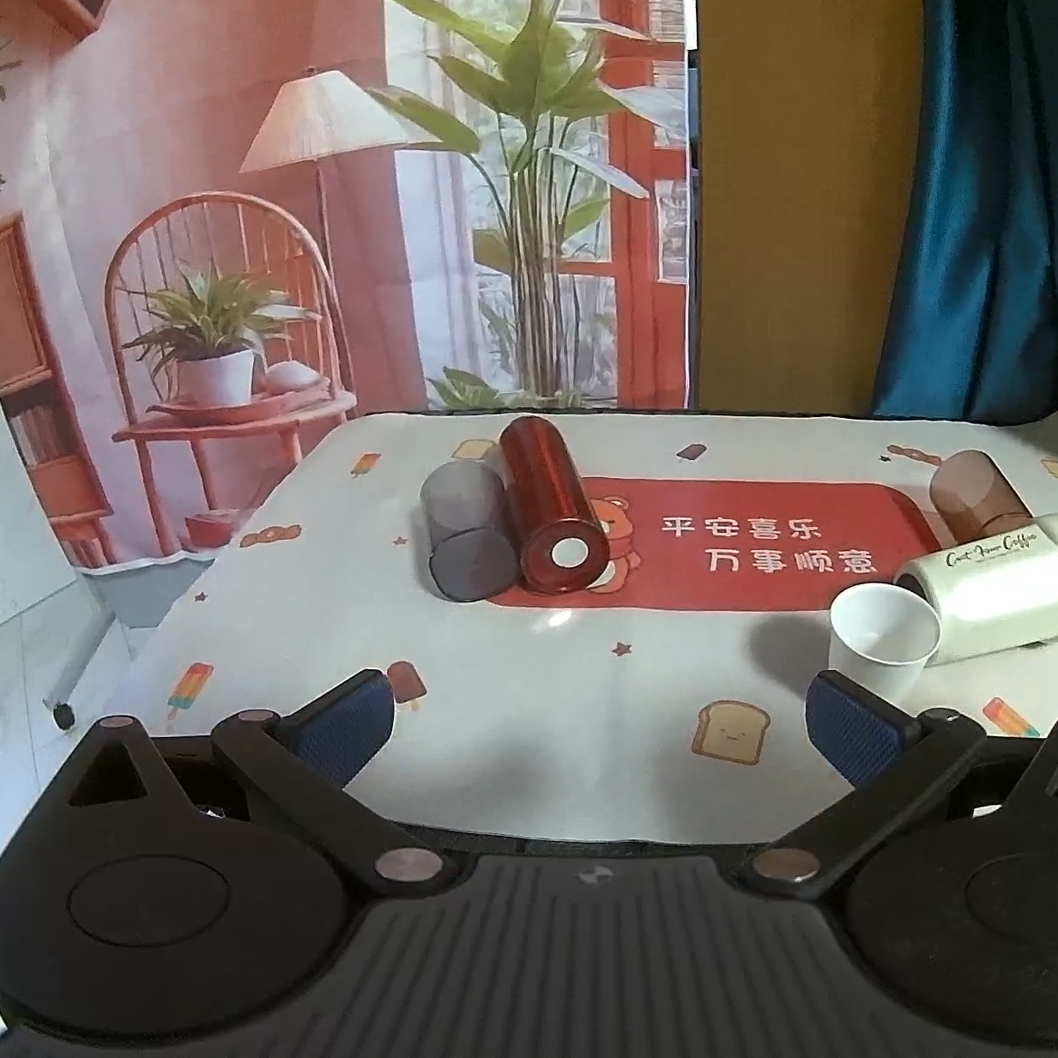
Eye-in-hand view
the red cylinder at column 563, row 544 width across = 0.056 meters
